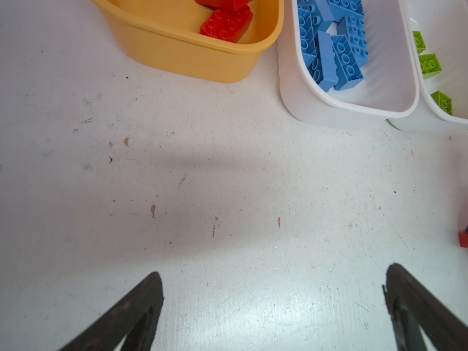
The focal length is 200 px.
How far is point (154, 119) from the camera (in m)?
0.192
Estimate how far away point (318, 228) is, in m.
0.225
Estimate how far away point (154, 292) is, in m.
0.084
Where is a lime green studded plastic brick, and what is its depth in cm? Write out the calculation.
Pixel: (442, 99)
Edge pixels: (434, 92), (452, 109)
Span in the image = √((452 − 434)² + (109 − 92)²) = 25 px
Actual span ≈ 4.2 cm
Distance = focal length × actual span ÷ span in the image = 200 × 4.2 ÷ 25 = 33.6 cm
